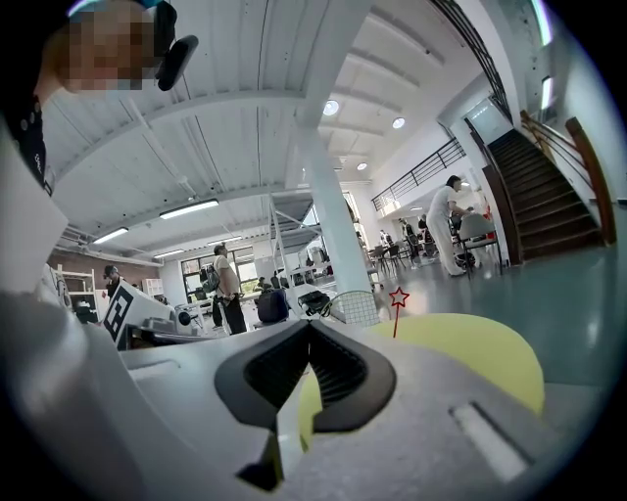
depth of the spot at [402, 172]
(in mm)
Close to 5752mm.
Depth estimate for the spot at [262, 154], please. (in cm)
Maybe 202.7cm.
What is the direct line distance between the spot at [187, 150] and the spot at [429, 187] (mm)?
About 7292mm.
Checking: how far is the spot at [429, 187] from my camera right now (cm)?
I'd say 476.7cm.
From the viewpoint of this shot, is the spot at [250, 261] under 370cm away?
No.
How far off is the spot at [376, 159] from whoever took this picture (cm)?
That's 664.3cm.
